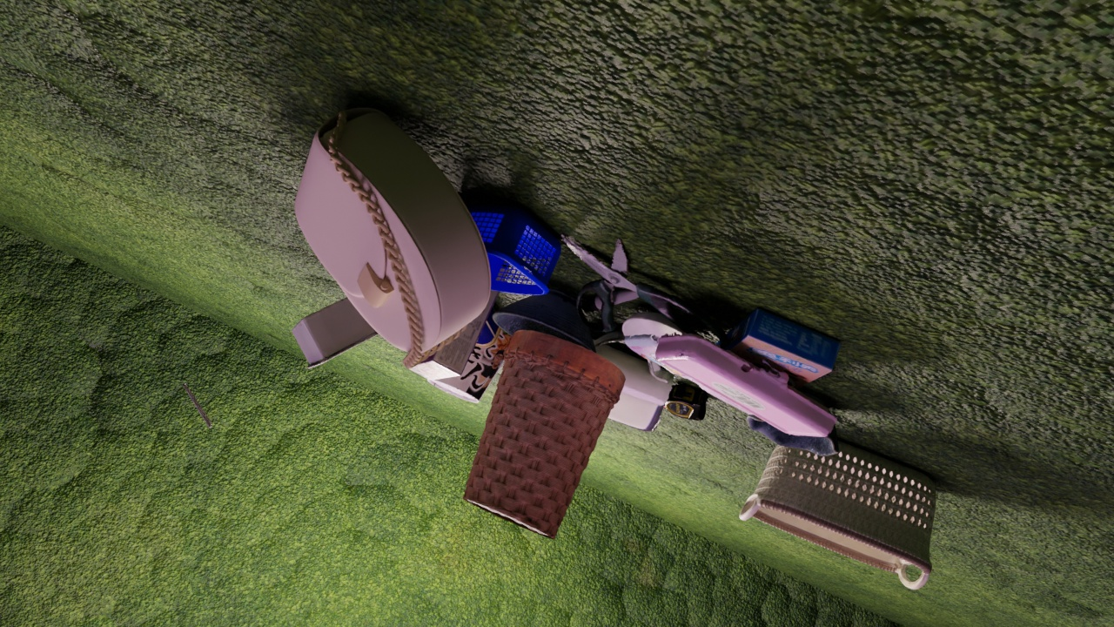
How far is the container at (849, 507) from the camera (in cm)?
110.8
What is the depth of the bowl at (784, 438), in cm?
96.0
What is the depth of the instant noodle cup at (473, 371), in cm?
122.9
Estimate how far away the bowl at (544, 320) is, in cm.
97.5
